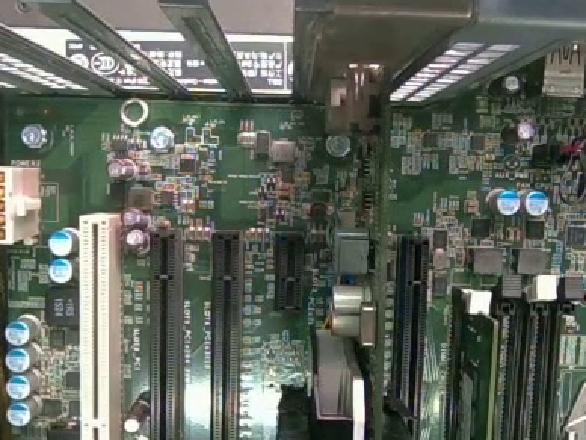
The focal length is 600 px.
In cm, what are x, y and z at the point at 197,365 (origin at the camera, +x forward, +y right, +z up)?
(20.2, -3.2, -4.9)

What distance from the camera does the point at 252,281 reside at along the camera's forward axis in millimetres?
201

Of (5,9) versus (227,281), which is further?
(227,281)

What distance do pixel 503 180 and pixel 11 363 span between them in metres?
0.174

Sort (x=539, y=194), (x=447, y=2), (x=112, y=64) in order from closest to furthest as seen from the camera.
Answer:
(x=447, y=2)
(x=112, y=64)
(x=539, y=194)

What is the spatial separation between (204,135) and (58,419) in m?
0.108

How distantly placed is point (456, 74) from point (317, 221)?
0.078 meters

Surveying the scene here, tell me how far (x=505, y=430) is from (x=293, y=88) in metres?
0.136

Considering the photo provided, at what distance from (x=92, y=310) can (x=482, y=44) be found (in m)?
0.142

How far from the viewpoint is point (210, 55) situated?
0.130 m

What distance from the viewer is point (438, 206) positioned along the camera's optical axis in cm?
20.0

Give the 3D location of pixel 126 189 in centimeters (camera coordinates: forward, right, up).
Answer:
(19.9, -5.5, 1.0)

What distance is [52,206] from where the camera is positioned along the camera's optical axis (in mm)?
199

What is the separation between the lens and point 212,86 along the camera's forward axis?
18.6 cm

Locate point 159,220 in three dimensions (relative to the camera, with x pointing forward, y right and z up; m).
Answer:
(0.199, -0.044, 0.000)

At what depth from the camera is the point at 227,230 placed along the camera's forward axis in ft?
0.653

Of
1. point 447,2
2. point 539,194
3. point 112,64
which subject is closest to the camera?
point 447,2

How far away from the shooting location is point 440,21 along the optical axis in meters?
0.094

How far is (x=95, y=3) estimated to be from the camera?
0.316 ft

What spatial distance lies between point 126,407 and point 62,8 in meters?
0.146

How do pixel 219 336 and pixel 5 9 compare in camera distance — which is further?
pixel 219 336

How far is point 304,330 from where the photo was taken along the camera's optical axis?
0.664 ft

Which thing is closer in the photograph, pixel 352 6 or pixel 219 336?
pixel 352 6
